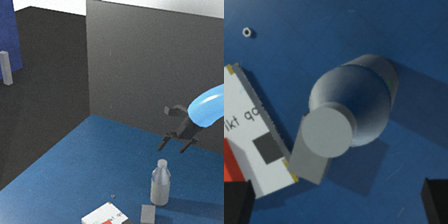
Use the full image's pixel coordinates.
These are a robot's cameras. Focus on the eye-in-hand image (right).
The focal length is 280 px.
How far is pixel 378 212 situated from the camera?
37.1 cm

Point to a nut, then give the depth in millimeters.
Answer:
(250,32), 345 millimeters

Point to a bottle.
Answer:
[358,96]

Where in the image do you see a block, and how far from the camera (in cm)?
[307, 160], 33.3 cm

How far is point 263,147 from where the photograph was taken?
370mm

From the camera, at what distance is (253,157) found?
1.243 feet

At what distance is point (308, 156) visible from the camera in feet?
1.085

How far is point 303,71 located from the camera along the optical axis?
0.346m

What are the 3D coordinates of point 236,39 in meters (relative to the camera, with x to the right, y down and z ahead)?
(-0.127, -0.093, 0.358)

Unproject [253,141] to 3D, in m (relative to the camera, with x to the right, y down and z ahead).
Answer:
(-0.111, 0.039, 0.372)

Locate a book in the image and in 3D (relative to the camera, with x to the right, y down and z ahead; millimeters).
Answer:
[240, 125], at (-127, 18, 370)

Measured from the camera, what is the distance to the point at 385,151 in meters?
0.345

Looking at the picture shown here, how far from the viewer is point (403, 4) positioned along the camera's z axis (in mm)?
296

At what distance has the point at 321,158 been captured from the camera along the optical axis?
0.327 meters
